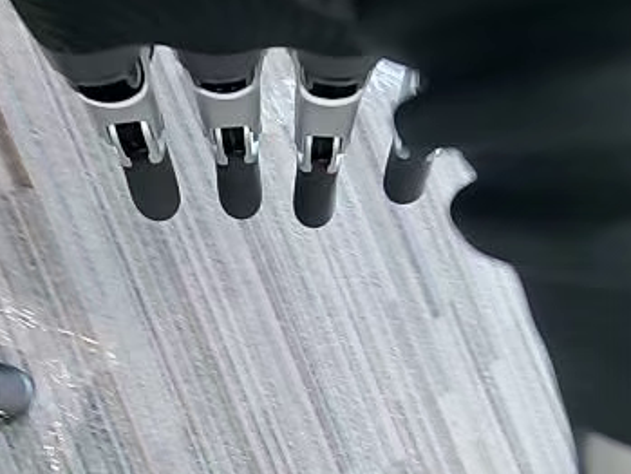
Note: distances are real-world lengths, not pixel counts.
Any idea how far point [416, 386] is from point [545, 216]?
Point [416, 386] and point [545, 216] are 648 millimeters apart.
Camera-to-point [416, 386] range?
The estimated depth of point [416, 386] from the camera is 678 millimeters.
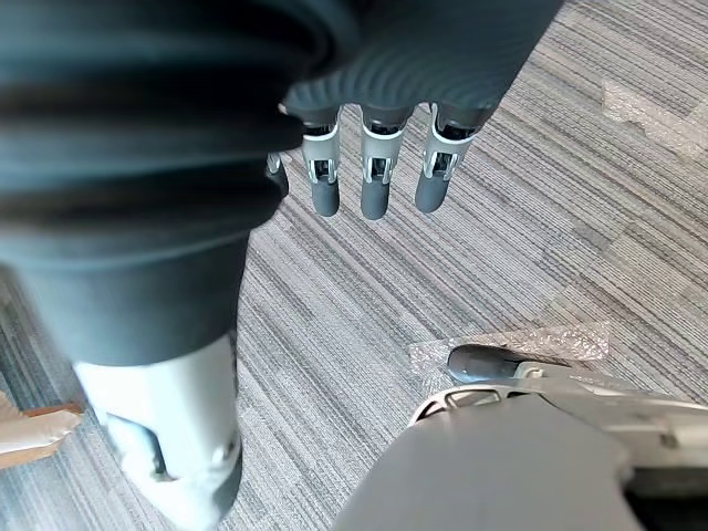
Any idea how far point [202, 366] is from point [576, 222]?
Point [202, 366] and point [576, 222] are 608 millimeters apart.
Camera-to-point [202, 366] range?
The estimated depth of point [202, 366] from the camera is 69 millimeters.
